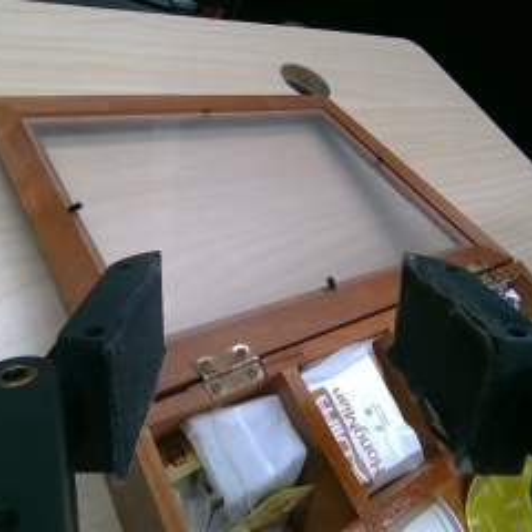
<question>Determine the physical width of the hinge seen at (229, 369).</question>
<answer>Just about 1.4 centimeters.</answer>
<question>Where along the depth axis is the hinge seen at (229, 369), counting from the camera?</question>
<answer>Roughly 17.5 centimeters.</answer>
